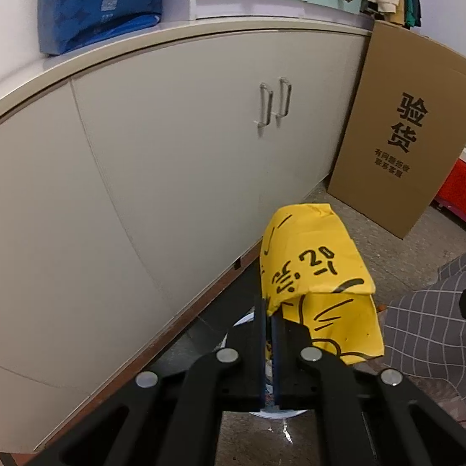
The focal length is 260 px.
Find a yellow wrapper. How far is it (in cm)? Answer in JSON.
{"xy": [314, 273], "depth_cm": 10.6}
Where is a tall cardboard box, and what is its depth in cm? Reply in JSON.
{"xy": [419, 101], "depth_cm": 65.9}
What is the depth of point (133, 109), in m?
0.27
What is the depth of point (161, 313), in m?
0.64
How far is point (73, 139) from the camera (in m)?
0.23
